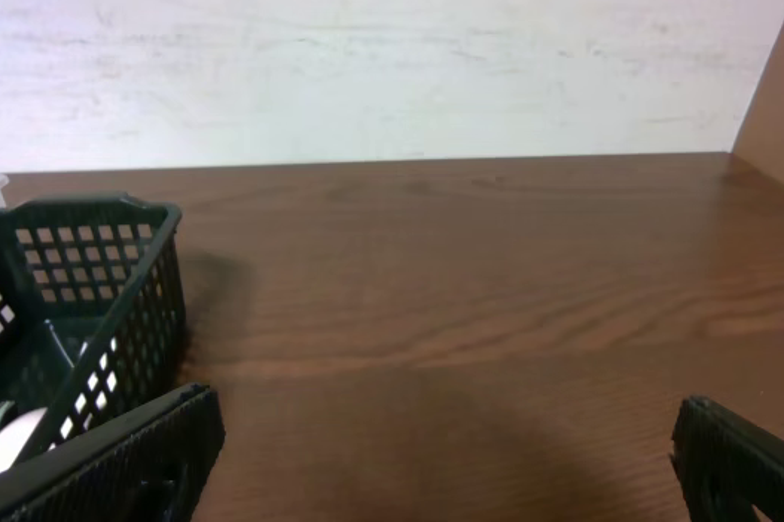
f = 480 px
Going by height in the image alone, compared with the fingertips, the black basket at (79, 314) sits higher.
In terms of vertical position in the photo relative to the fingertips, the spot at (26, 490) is further down.
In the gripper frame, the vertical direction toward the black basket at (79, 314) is down.
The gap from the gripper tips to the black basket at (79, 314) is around 13.8 in.
